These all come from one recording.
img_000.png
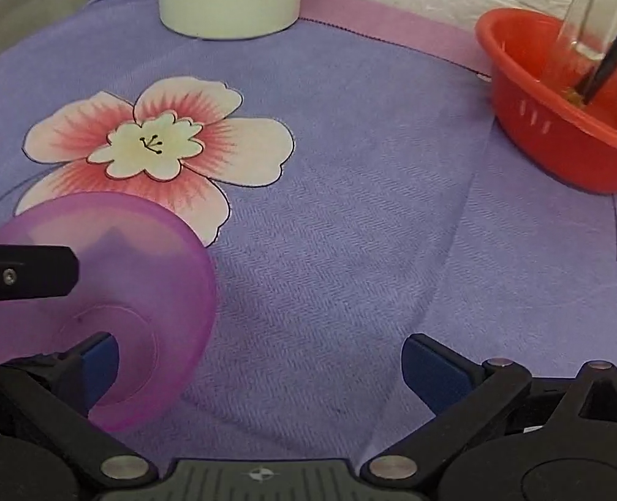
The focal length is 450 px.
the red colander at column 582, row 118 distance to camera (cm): 20.6
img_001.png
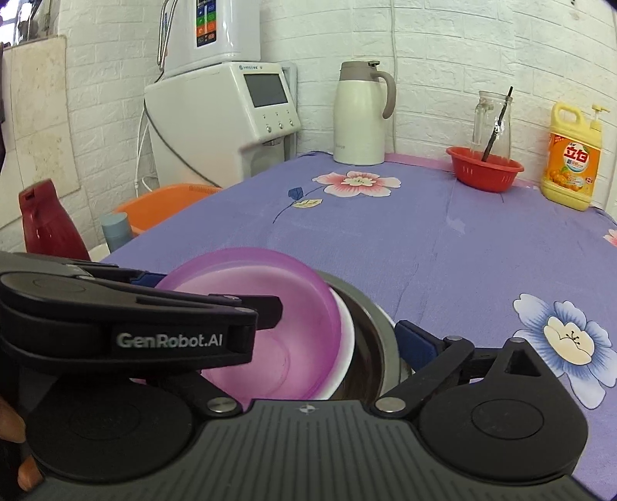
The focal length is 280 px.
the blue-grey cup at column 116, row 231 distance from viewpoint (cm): 43.0
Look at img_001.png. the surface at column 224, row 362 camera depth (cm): 8.2
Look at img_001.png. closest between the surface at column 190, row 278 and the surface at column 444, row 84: surface at column 190, row 278
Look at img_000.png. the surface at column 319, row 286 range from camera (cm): 20.0
